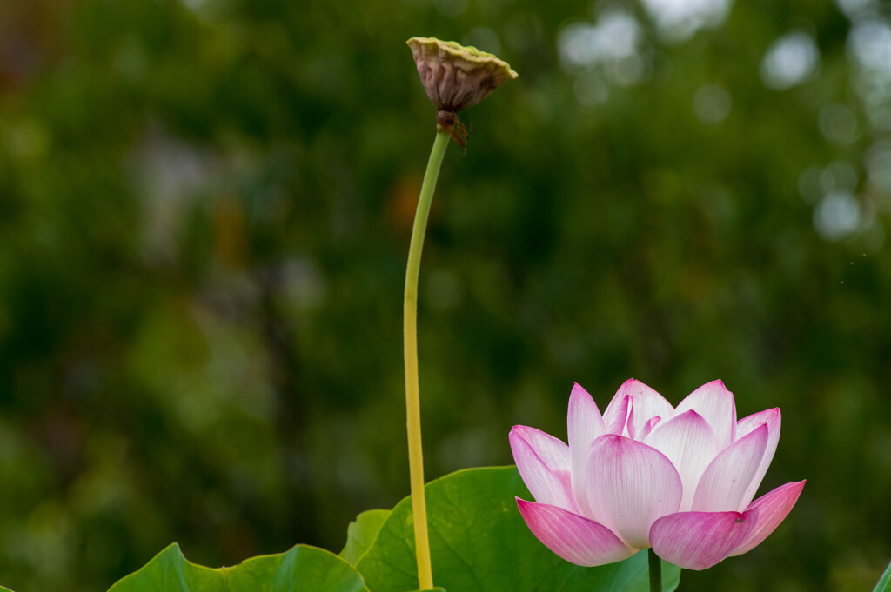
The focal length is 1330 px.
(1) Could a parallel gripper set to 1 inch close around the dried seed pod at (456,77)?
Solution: nope
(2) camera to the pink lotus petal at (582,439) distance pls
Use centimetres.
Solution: 91.0
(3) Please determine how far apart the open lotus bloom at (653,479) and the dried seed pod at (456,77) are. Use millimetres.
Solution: 301
